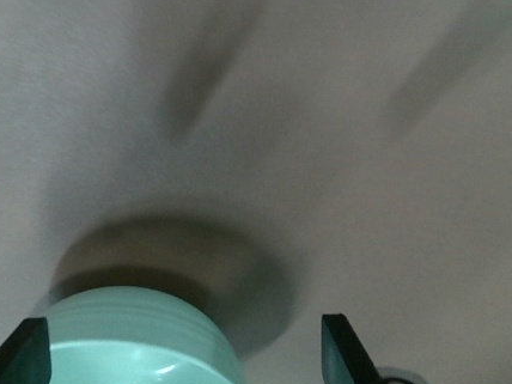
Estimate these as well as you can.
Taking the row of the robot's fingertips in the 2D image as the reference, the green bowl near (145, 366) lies below it.
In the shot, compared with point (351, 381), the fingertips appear higher.
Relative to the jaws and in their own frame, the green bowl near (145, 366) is 3.2 centimetres left, 8.0 centimetres down and 10.2 centimetres forward.
